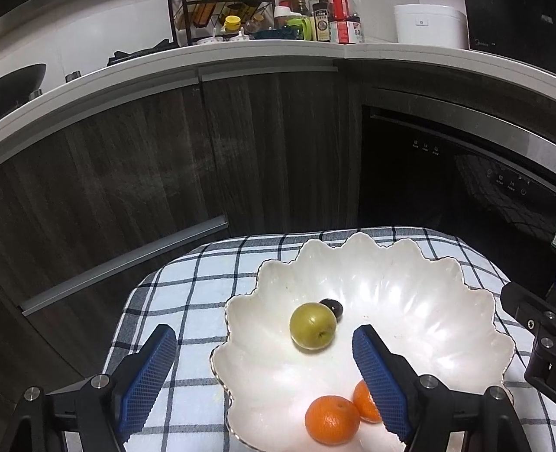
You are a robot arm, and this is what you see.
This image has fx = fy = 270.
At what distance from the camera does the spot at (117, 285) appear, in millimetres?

approximately 530 millimetres

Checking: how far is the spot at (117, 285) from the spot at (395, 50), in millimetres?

approximately 819 millimetres

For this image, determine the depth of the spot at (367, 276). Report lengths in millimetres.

approximately 311 millimetres

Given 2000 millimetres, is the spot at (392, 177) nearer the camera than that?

yes

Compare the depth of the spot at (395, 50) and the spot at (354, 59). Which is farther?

the spot at (354, 59)

